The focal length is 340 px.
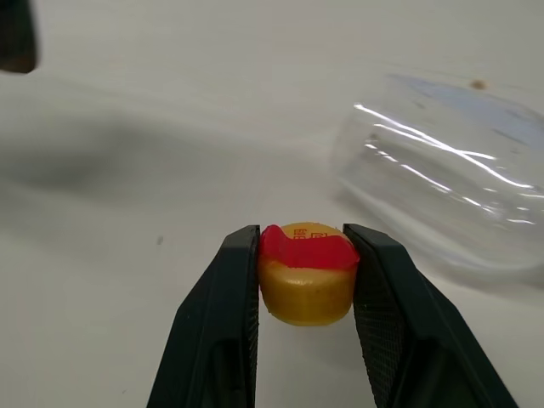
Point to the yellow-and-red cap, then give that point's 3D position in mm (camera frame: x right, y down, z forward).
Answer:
[306, 272], at (9, 16, 77)

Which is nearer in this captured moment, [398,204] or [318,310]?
[318,310]

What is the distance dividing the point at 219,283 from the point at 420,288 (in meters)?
0.040

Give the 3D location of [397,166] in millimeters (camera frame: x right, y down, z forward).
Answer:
(80, -23, 203)

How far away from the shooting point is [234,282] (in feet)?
0.225

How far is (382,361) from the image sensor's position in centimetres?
6.9

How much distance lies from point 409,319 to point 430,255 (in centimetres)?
12.0

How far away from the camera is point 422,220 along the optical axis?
0.590 ft

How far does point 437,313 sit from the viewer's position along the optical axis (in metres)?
0.062

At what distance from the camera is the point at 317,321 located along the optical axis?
0.259ft

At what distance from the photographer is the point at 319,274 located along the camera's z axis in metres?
0.076

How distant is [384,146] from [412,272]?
0.513 ft

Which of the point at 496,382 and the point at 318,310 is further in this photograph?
the point at 318,310

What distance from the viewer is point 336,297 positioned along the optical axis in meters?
0.077

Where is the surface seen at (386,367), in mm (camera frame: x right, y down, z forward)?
(24, 33, 67)

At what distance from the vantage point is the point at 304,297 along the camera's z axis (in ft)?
0.249

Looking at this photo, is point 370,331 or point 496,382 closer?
point 496,382
